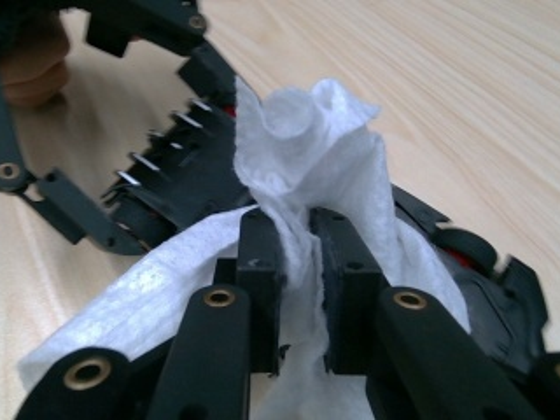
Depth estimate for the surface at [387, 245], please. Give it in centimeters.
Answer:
9.9 centimeters
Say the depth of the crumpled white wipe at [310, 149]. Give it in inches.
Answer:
3.8 inches
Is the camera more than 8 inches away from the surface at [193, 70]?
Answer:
nope
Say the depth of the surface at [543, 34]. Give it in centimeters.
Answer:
24.2 centimeters
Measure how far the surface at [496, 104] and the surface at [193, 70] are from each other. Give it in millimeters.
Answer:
157 millimeters
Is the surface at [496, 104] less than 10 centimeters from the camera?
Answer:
nope
